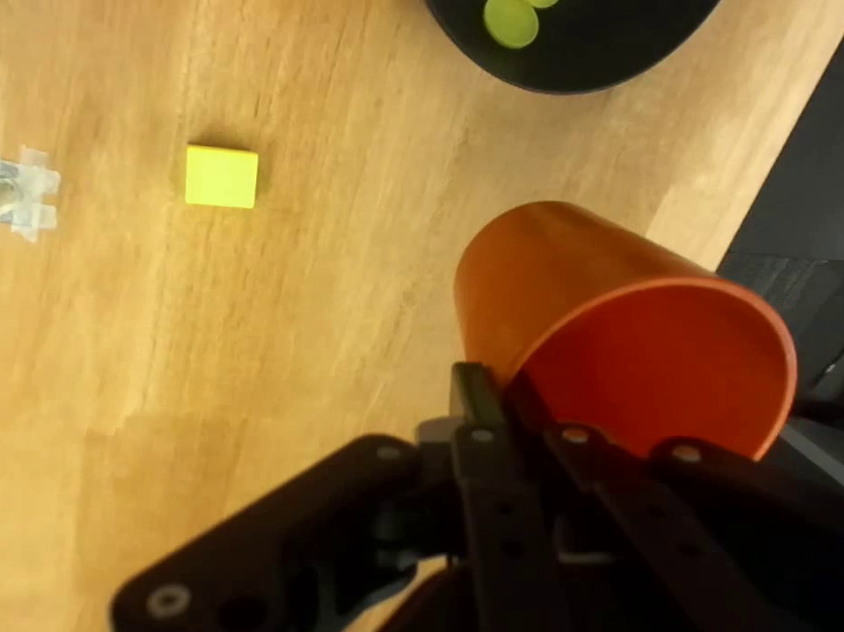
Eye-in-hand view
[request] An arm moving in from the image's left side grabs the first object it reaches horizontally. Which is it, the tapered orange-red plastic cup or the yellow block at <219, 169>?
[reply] The yellow block
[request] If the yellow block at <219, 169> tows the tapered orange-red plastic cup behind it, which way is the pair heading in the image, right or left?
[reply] Left
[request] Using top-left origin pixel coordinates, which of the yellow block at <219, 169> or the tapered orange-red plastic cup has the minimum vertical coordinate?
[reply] The yellow block
